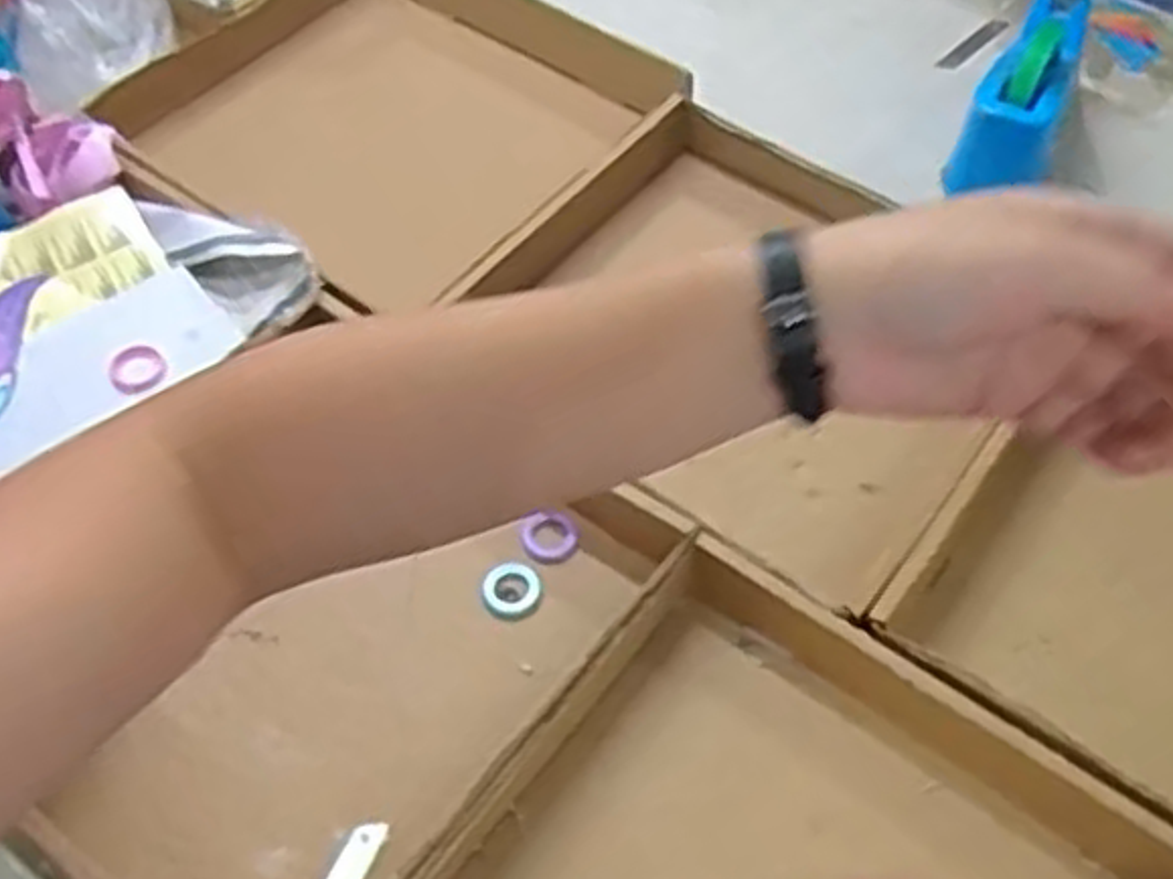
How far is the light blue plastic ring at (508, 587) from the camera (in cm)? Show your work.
Endpoints: (480, 590), (543, 590)
Physical size ≈ 4.1 cm
Size in pixels = 543 - 480 = 63 px
Focal length ≈ 1240 px
Distance = focal length × physical size / size in pixels = 1240 × 4.1 / 63 = 80.7 cm
